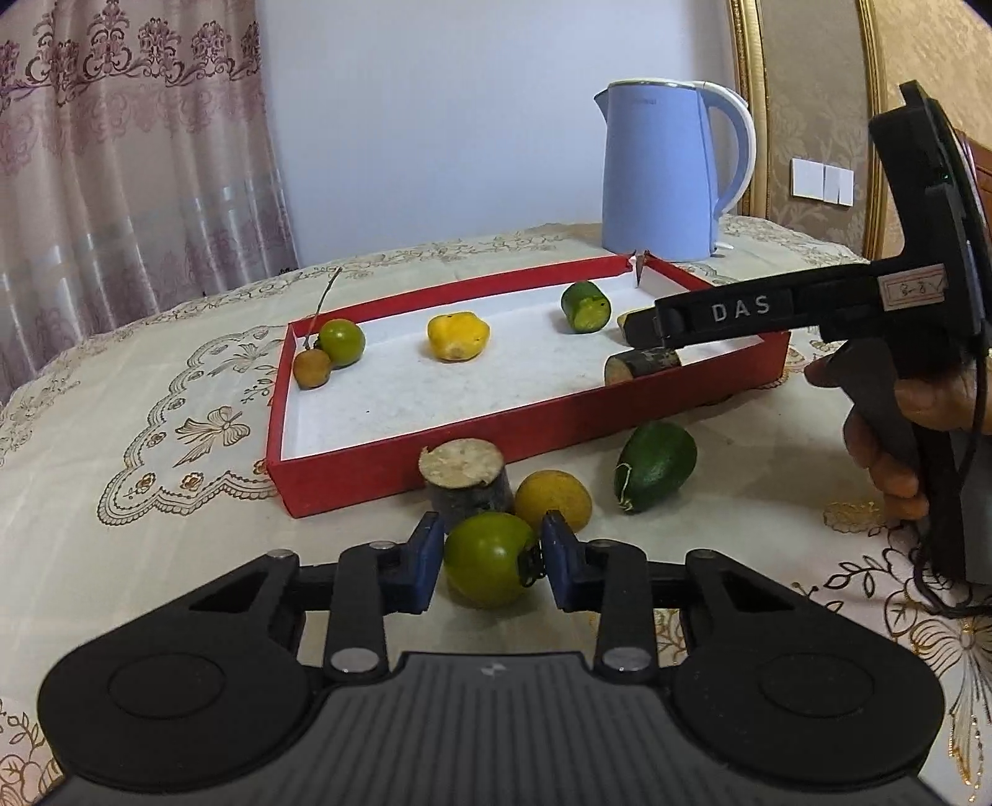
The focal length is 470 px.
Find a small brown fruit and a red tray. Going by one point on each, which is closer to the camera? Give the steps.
Small brown fruit: at (311, 365), depth ≈ 29.8 cm
Red tray: at (322, 482), depth ≈ 19.9 cm
Comparison: 19.9 < 29.8
Answer: red tray
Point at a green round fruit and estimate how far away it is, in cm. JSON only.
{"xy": [483, 547], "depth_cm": 14.8}
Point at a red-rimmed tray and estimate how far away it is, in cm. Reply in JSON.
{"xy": [332, 454], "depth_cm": 19.3}
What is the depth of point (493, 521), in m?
0.15
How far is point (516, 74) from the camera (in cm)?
94.9
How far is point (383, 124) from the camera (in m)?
1.06
